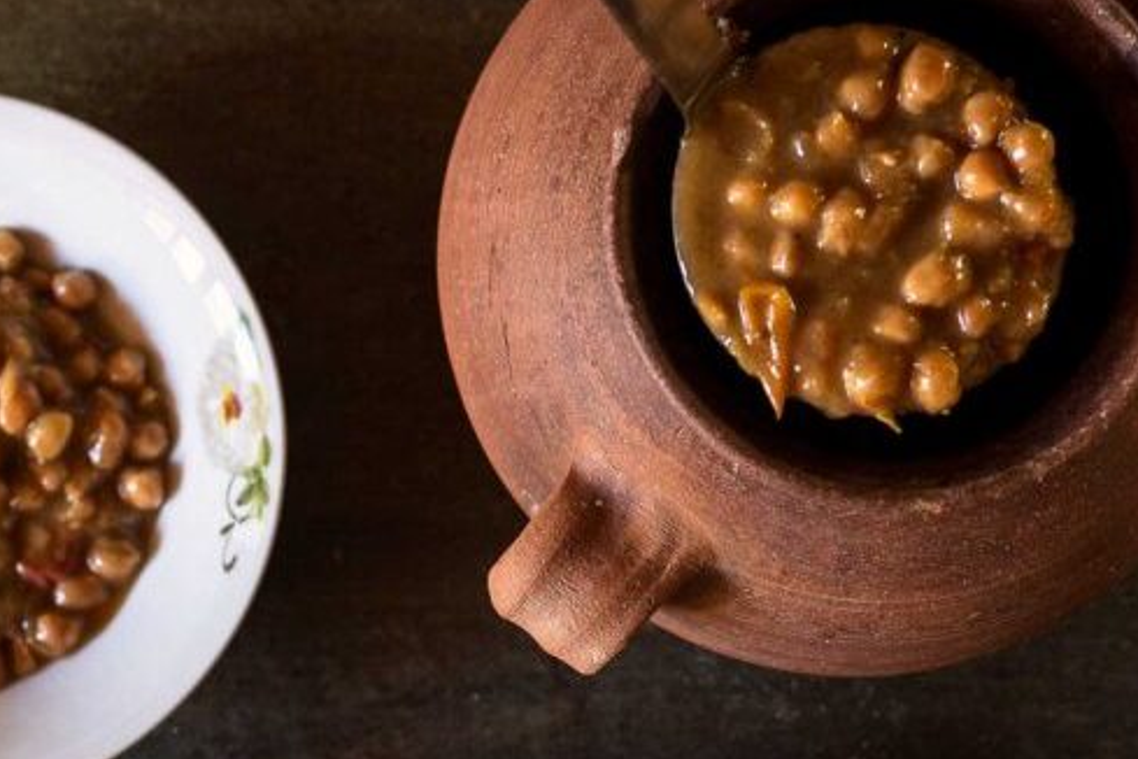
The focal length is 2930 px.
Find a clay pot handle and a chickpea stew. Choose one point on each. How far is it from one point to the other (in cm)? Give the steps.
Clay pot handle: pixel (594, 566), depth ≈ 62.9 cm
Chickpea stew: pixel (871, 220), depth ≈ 62.1 cm
Gap across the image ≈ 9.4 cm
Depth gap = 62.9 - 62.1 = 0.8 cm
Straight-line distance = sqrt(gap across the image^2 + depth gap^2) = sqrt(9.4^2 + 0.8^2) = 9.4 cm
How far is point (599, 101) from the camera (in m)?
0.627
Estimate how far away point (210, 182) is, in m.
0.800
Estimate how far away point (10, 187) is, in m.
0.771
